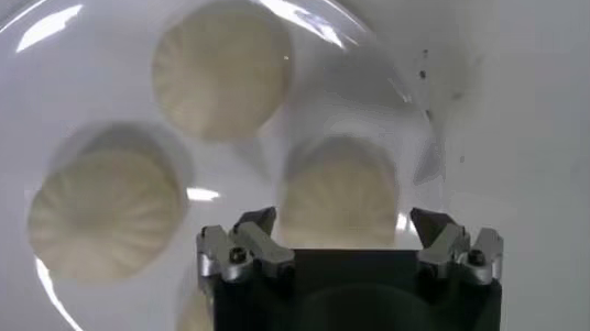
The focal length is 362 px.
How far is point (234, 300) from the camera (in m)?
0.13
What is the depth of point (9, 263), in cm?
22.2
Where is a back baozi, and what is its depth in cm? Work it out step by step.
Position in the image: (338, 196)
Edges: (282, 203), (396, 203)
Apparent size = 396 − 282 = 114 px
True size ≈ 8.3 cm
Depth = focal length × true size ÷ apparent size = 362 × 8.3 ÷ 114 = 26.4 cm
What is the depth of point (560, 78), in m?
0.28
